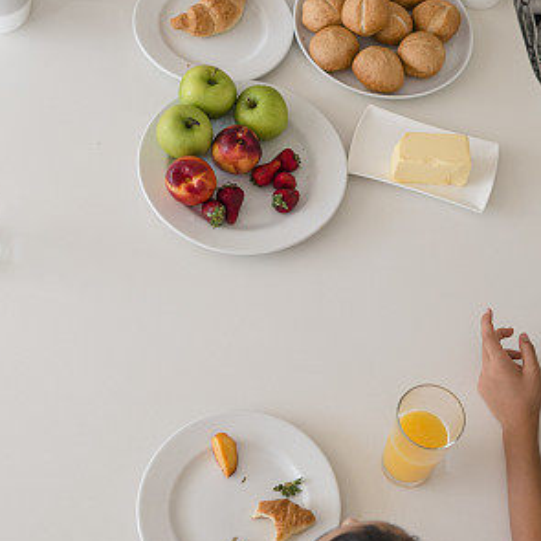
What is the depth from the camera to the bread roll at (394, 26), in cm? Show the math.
Opposite edges: (402, 6), (385, 45)
Physical size parallel to the image plane ≈ 6.8 cm
Size in pixels = √((402 - 385)² + (45 - 6)²) = 43 px
Focal length ≈ 1010 px
Distance = focal length · physical size / size in pixels = 1010 · 6.8 / 43 = 159.7 cm
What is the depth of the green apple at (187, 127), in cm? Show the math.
Opposite edges: (155, 131), (214, 131)
Physical size parallel to the image plane ≈ 8.3 cm
Size in pixels = 214 - 155 = 59 px
Distance = focal length · physical size / size in pixels = 1010 · 8.3 / 59 = 142.1 cm
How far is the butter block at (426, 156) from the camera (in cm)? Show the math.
Opposite edges: (390, 159), (471, 159)
Physical size parallel to the image plane ≈ 11.7 cm
Size in pixels = 471 - 390 = 81 px
Distance = focal length · physical size / size in pixels = 1010 · 11.7 / 81 = 145.9 cm
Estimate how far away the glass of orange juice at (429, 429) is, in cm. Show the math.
Opposite edges: (439, 385), (407, 487)
Physical size parallel to the image plane ≈ 13.5 cm
Size in pixels = √((439 - 407)² + (487 - 385)²) = 107 px
Distance = focal length · physical size / size in pixels = 1010 · 13.5 / 107 = 127.4 cm
